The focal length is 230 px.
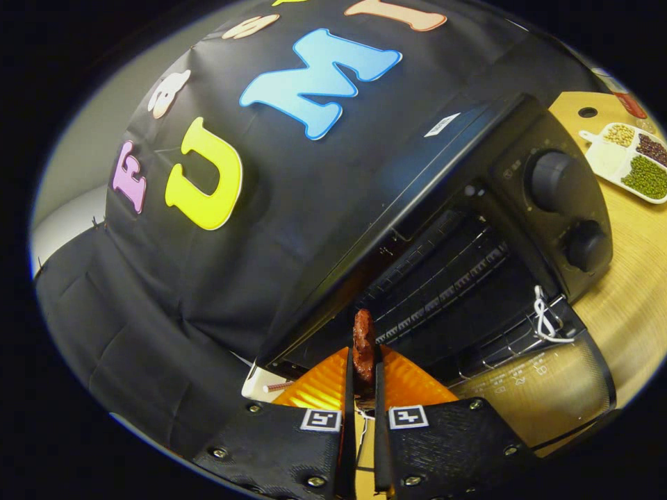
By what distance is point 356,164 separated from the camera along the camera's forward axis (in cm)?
43.0

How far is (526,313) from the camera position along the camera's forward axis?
4.51 inches

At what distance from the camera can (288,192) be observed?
0.497 meters

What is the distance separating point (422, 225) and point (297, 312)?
0.112 m

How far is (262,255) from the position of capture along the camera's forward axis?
1.987 feet

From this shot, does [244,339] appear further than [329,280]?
Yes

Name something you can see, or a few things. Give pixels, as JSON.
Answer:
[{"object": "lowered door", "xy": [540, 392]}]

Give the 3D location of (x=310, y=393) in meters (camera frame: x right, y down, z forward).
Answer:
(-0.013, 0.073, 0.081)

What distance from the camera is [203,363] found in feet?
2.637

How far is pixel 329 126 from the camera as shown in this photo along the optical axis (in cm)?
40.5

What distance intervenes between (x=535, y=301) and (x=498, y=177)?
0.113m

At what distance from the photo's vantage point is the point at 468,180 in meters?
0.080

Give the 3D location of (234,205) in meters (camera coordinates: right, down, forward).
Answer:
(-0.266, -0.134, 0.543)

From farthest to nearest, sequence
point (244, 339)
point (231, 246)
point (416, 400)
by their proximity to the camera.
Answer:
1. point (244, 339)
2. point (231, 246)
3. point (416, 400)

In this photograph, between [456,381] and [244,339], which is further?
[244,339]

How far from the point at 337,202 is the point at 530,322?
0.437 metres

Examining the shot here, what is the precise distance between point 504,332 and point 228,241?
0.658 metres

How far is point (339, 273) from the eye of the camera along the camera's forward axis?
0.398ft
